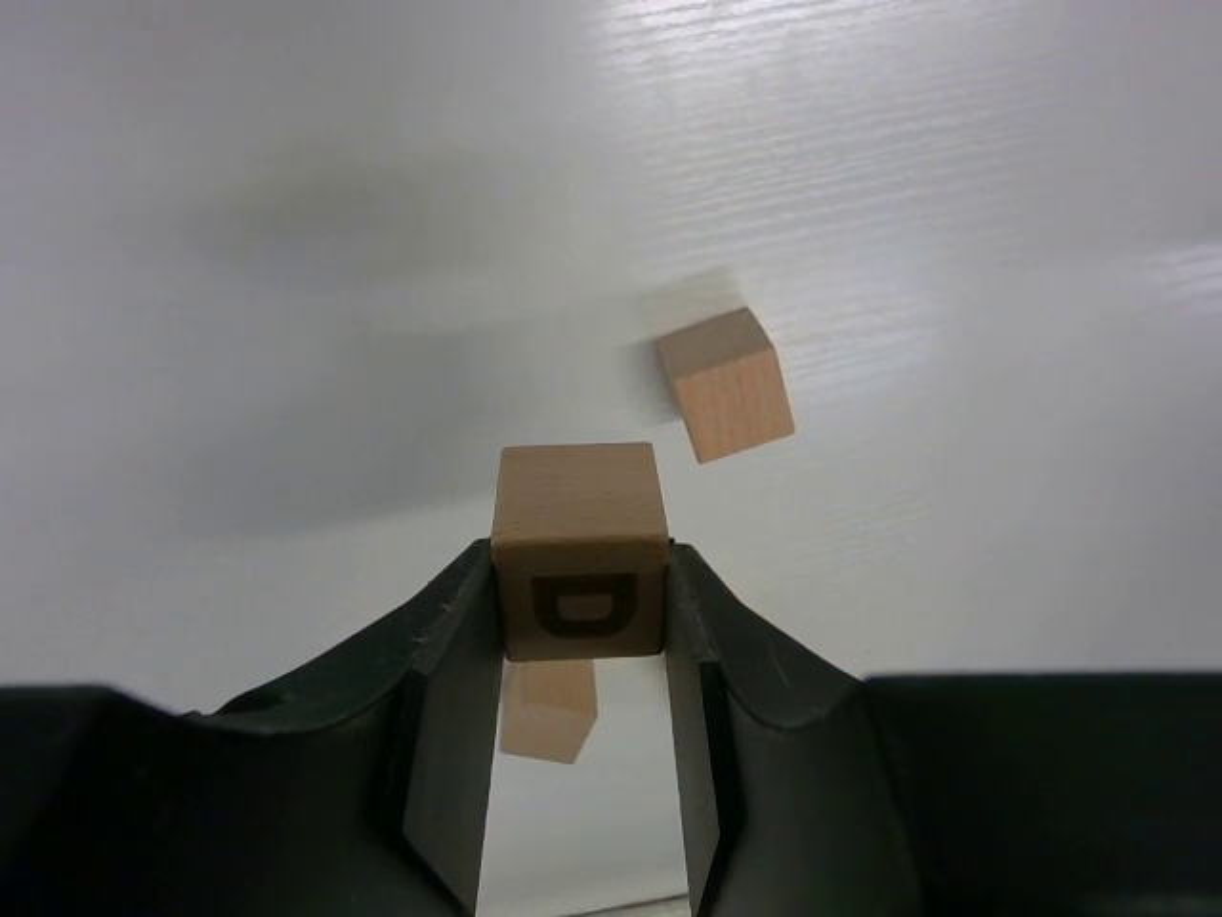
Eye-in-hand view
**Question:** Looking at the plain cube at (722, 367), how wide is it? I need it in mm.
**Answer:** Roughly 29 millimetres.

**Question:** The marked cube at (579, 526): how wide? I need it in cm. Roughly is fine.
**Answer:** Roughly 3 centimetres.

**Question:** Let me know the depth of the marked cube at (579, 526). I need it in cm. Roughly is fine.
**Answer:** Roughly 13 centimetres.

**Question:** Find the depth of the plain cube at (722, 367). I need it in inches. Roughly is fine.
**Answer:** Roughly 8 inches.

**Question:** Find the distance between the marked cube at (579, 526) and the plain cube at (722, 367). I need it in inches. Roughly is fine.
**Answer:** Roughly 3 inches.

